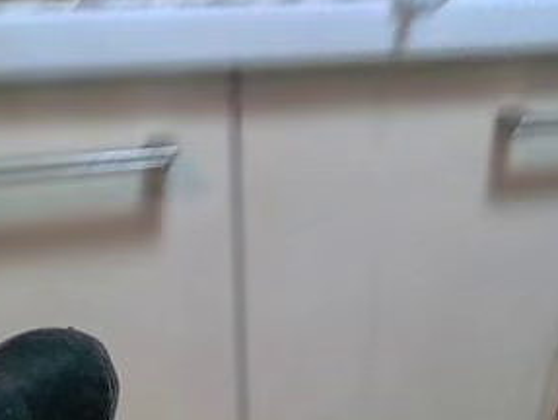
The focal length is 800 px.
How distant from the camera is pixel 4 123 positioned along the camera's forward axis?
478 millimetres

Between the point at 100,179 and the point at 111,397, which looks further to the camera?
the point at 100,179

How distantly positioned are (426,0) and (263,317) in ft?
0.808

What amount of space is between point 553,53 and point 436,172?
0.360 ft

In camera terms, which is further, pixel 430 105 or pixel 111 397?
pixel 430 105

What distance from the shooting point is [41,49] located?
0.463m

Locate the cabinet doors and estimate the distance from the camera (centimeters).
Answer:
[247, 374], 59.9 centimeters

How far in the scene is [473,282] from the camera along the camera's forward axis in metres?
0.608

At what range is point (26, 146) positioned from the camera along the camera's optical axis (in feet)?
1.596

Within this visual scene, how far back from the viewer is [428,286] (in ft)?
1.969

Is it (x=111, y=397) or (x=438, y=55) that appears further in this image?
(x=438, y=55)

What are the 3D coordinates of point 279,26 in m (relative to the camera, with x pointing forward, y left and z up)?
(0.484, 0.000, 0.108)

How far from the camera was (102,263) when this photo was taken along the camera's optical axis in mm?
533

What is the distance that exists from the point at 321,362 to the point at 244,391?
6.5 centimetres

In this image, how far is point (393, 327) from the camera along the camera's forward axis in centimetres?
61.1

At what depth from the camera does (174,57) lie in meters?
0.482

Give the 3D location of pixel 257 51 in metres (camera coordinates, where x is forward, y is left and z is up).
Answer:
(0.490, 0.013, 0.094)

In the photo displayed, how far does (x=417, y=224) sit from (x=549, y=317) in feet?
0.516
